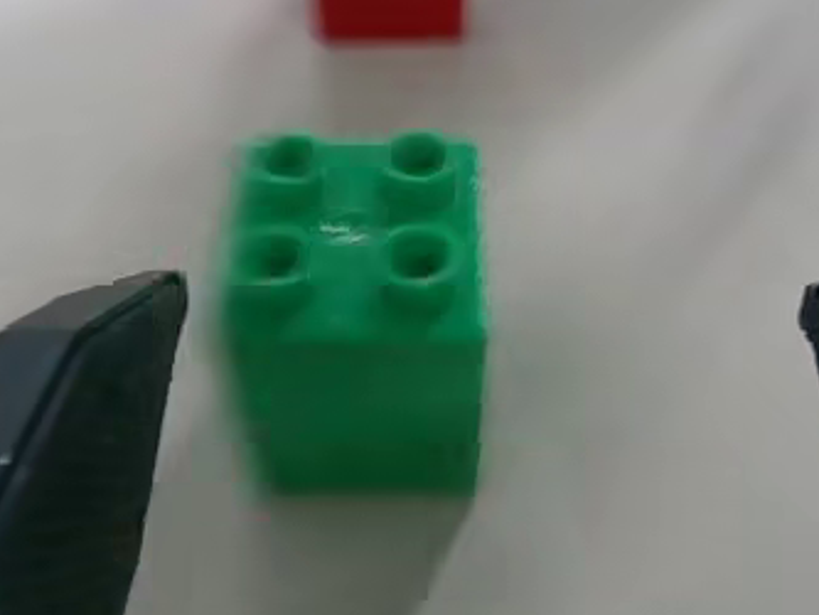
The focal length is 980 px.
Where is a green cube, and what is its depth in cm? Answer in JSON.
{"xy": [362, 306], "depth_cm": 11.4}
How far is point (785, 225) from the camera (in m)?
0.166
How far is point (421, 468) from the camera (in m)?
0.131
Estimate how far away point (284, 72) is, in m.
0.201
